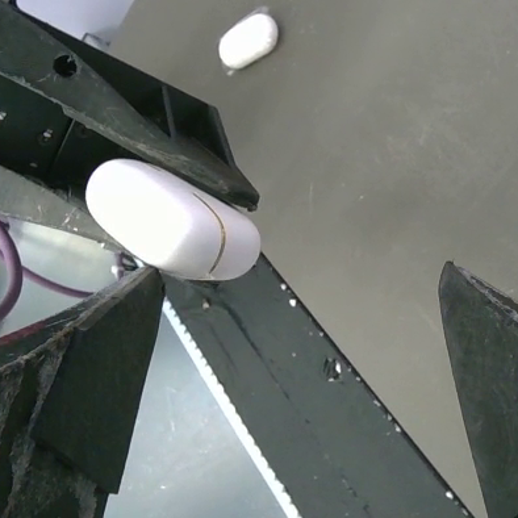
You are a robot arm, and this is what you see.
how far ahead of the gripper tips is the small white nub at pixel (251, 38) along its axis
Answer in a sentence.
The small white nub at pixel (251, 38) lies ahead of the gripper tips, along the gripper axis, by 14.0 in.
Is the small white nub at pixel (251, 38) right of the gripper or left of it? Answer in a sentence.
Horizontally, the small white nub at pixel (251, 38) is offset from the gripper to the left.
